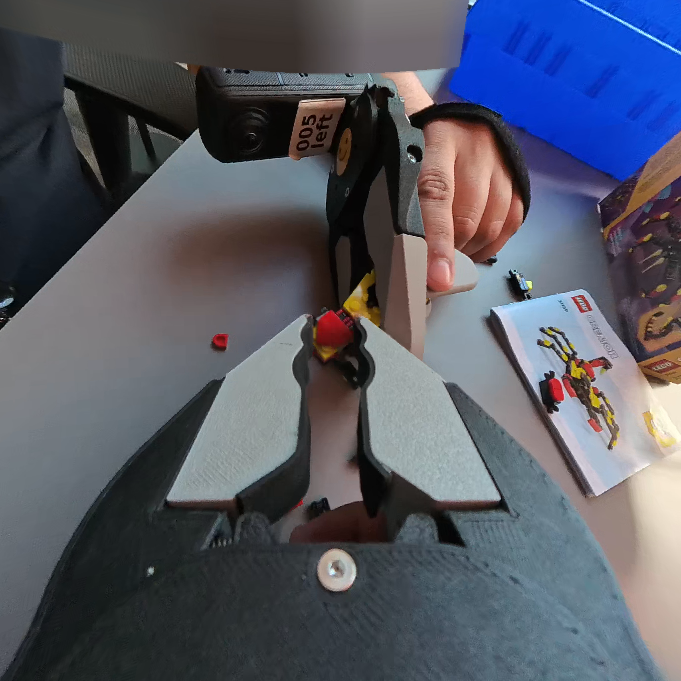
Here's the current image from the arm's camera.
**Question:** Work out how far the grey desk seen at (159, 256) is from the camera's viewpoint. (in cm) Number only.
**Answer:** 20.0

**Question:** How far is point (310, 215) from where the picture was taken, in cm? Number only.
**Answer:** 24.6

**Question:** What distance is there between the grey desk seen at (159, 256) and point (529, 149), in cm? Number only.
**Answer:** 39.7

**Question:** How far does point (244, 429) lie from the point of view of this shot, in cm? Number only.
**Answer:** 7.8

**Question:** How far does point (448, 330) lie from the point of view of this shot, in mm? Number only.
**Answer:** 230

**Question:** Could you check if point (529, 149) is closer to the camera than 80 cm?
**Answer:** Yep.

